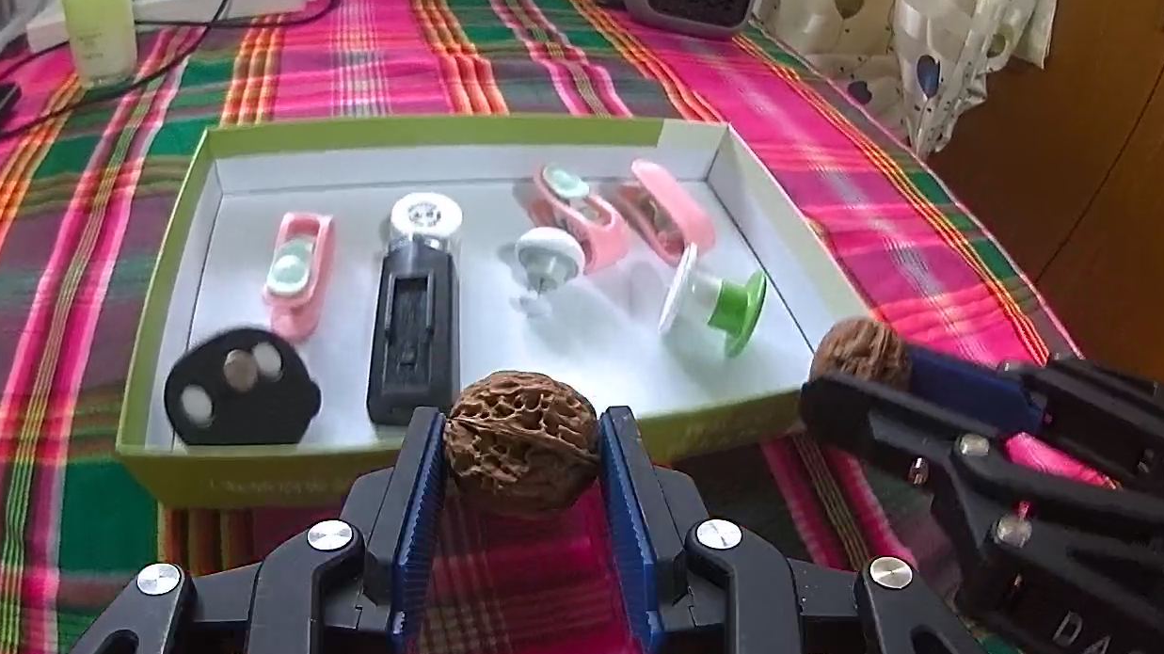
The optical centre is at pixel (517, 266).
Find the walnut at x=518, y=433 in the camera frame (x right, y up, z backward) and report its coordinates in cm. (0.0, -2.8, -10.3)
